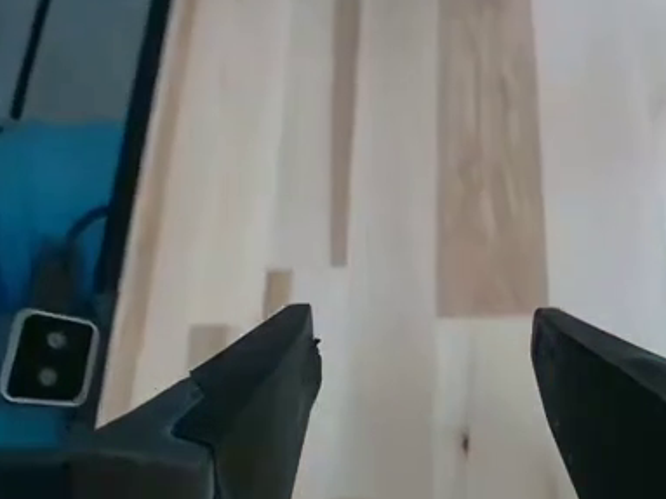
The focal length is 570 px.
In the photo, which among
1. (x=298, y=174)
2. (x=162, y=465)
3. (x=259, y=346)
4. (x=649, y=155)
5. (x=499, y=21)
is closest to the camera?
(x=162, y=465)

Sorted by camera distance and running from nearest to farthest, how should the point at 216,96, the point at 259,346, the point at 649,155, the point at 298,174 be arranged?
the point at 259,346 < the point at 649,155 < the point at 298,174 < the point at 216,96

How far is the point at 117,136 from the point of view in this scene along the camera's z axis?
0.72 meters

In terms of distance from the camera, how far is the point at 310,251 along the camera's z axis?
0.27 metres

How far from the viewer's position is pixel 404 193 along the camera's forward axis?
258 mm

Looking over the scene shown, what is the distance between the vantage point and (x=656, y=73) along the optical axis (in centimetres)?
21.7

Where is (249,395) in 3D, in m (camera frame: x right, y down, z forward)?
(-0.010, 0.018, 0.073)

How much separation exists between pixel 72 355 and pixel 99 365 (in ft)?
0.06

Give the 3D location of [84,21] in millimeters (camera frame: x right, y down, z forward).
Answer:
(-807, -745, 1870)

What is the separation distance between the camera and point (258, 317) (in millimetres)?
276

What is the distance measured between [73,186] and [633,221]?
656 millimetres

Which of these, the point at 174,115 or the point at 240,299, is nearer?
the point at 240,299

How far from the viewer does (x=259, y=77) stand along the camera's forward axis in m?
0.32

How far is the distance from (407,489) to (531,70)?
185 mm

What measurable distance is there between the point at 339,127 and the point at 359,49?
0.04 meters

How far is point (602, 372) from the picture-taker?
7.5cm

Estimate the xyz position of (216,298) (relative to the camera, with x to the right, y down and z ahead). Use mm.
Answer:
(-58, 24, 291)

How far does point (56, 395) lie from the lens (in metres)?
0.28

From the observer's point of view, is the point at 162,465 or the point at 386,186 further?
the point at 386,186

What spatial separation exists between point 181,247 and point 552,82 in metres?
0.20

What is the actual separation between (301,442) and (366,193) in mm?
180

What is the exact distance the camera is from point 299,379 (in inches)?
3.80

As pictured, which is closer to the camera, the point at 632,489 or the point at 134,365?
the point at 632,489
